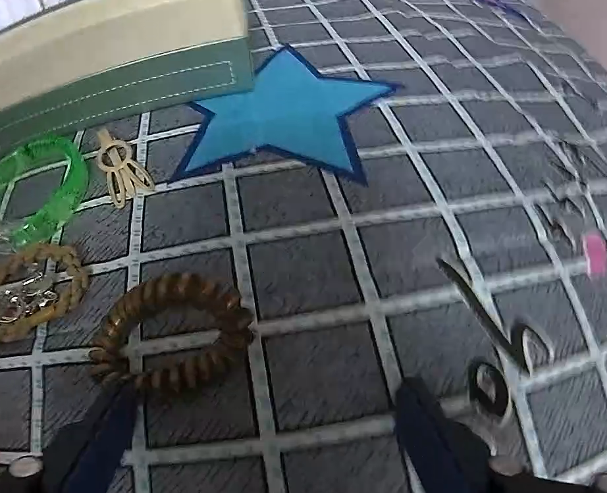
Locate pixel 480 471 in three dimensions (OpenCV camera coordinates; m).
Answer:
(0.038, 0.045, 0.069)

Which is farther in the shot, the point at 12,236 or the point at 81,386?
the point at 12,236

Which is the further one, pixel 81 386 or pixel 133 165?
pixel 133 165

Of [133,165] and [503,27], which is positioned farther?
[503,27]

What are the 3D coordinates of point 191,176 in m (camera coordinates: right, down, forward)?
(-0.051, -0.033, 0.180)

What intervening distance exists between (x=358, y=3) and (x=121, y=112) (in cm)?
21.5

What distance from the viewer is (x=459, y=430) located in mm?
82

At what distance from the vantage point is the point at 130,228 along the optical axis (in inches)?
6.44

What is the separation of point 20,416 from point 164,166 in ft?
0.427

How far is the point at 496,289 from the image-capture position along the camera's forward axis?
5.57 inches

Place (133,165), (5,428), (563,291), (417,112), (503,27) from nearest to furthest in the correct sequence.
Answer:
(5,428) < (563,291) < (133,165) < (417,112) < (503,27)

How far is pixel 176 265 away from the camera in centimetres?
15.1

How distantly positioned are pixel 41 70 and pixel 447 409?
1.198ft

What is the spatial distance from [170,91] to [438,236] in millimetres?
159

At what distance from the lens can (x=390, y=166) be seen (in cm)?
17.9

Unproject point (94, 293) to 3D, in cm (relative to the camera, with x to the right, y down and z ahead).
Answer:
(-8.3, 1.8, 14.5)

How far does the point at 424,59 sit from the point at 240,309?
0.666 feet

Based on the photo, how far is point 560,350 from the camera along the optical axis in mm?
126

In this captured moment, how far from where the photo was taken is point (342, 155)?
18.4 centimetres

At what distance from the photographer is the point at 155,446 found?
112 millimetres

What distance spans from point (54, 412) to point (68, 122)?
166 mm

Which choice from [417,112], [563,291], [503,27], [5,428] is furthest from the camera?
[503,27]

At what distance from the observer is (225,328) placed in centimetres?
13.3
